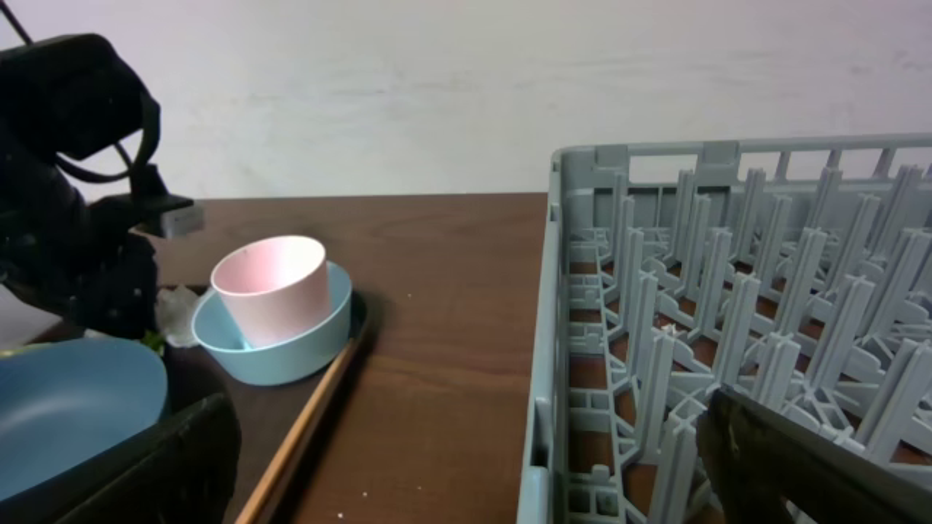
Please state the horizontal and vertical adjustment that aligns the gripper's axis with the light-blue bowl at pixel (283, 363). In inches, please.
It's 4.9 in to the left and 5.0 in down.
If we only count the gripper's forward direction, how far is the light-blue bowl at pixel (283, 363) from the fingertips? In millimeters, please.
Approximately 192 mm.
